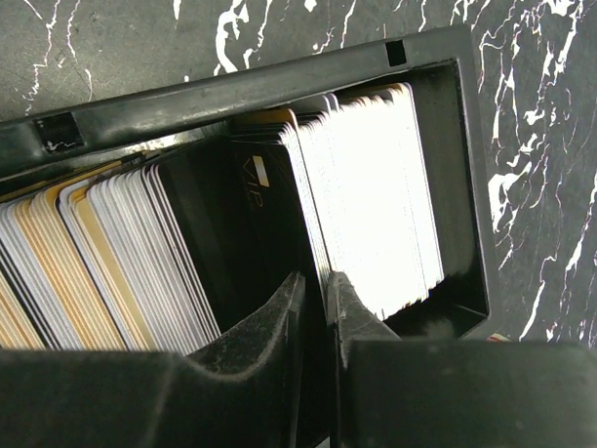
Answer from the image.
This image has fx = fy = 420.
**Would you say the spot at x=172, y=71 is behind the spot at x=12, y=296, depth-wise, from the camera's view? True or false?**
true

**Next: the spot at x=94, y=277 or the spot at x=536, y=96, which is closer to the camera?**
the spot at x=94, y=277

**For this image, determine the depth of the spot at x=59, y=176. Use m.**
0.129 metres

